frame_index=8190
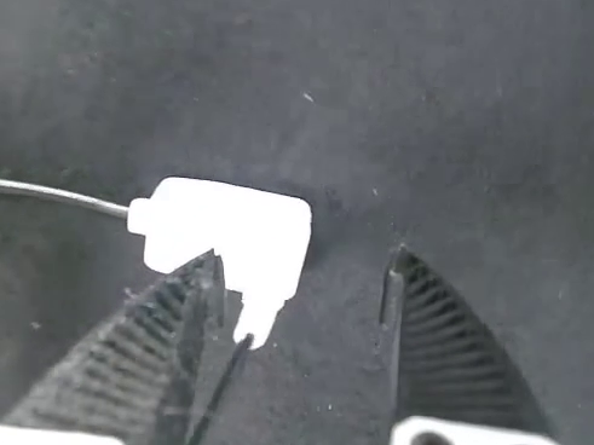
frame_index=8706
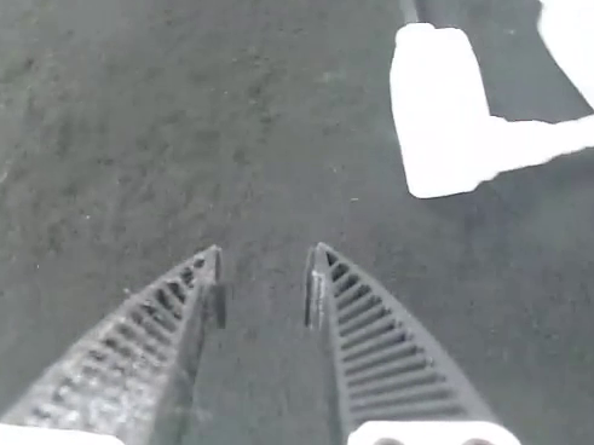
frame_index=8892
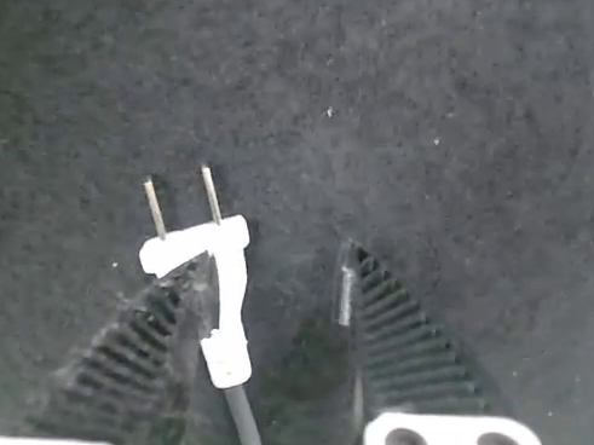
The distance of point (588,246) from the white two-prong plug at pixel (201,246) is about 10.2 cm.
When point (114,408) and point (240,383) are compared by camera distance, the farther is point (240,383).
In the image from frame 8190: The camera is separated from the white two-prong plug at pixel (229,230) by 16.9 cm.
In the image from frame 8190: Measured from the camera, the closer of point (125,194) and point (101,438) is point (101,438).
